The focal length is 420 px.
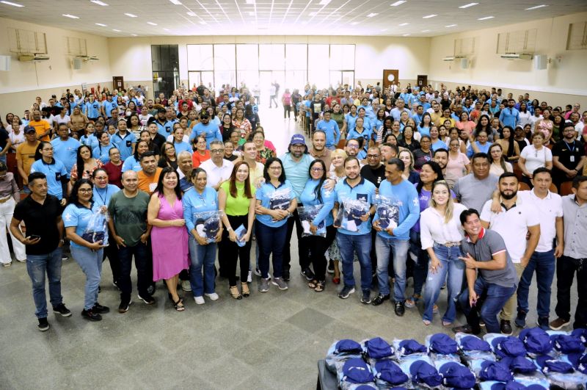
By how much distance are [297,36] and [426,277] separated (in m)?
25.9

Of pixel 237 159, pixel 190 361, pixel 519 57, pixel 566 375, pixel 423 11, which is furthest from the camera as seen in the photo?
pixel 519 57

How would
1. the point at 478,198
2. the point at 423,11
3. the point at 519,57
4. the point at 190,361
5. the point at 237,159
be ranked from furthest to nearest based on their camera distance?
1. the point at 519,57
2. the point at 423,11
3. the point at 237,159
4. the point at 478,198
5. the point at 190,361

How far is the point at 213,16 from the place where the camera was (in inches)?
670

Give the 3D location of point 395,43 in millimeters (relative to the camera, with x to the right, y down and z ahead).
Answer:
(6853, -10193, 28438)

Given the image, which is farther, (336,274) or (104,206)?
(336,274)

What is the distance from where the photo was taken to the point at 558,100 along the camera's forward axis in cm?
1659

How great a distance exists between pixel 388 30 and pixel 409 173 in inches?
805

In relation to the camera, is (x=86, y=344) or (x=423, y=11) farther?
(x=423, y=11)

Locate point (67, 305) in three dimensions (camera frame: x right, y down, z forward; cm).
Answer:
(-258, 126, 481)

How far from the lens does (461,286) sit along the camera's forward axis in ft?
14.0

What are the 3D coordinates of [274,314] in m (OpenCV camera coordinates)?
(-0.21, 1.31, 4.62)

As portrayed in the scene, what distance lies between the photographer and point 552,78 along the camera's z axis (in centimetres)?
1686

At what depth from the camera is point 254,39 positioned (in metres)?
27.7

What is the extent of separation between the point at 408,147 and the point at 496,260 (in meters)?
3.84

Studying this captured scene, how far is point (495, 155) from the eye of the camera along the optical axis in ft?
17.7

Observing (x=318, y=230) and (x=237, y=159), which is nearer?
(x=318, y=230)

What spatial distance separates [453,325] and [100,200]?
12.9 ft

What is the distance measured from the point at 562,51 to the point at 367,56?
45.5ft

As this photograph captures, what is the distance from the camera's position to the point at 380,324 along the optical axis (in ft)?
14.5

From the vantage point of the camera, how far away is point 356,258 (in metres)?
5.70

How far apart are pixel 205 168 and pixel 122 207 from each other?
4.30ft

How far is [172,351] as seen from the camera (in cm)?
398
